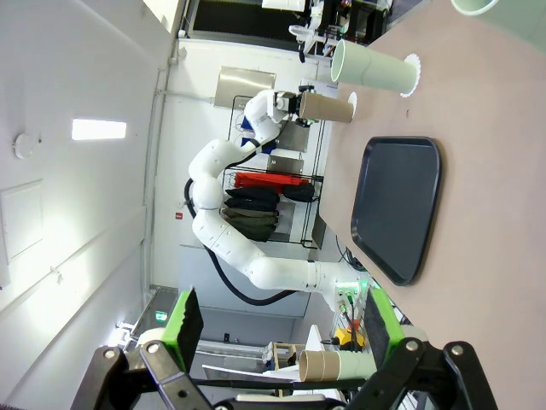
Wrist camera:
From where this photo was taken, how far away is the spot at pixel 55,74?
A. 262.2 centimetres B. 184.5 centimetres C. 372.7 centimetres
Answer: B. 184.5 centimetres
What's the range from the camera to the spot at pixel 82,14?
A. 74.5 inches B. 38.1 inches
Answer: A. 74.5 inches
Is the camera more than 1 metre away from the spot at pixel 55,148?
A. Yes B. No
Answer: A. Yes
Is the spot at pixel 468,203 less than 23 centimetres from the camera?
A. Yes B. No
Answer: B. No
